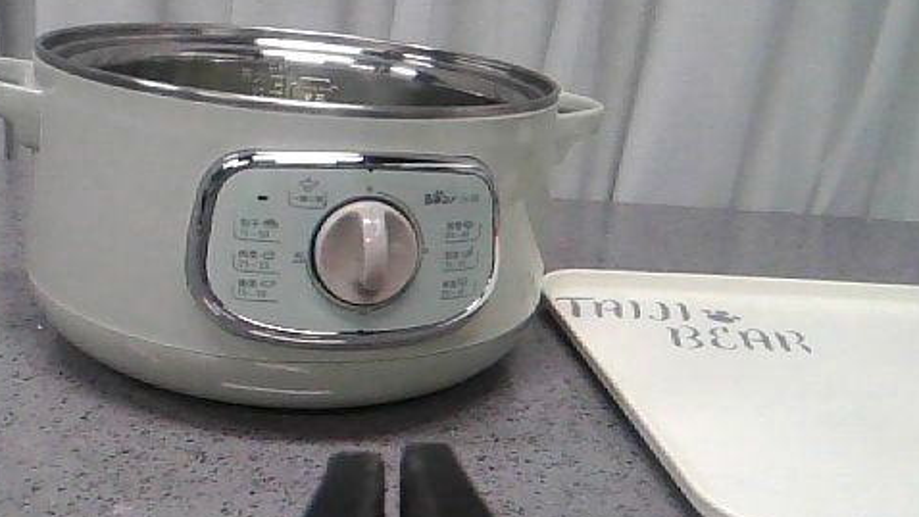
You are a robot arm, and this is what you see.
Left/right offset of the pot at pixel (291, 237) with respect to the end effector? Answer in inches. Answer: left 1.2 inches
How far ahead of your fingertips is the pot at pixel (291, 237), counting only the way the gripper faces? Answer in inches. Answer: 8.8 inches
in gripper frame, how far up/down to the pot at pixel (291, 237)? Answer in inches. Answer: down 1.7 inches
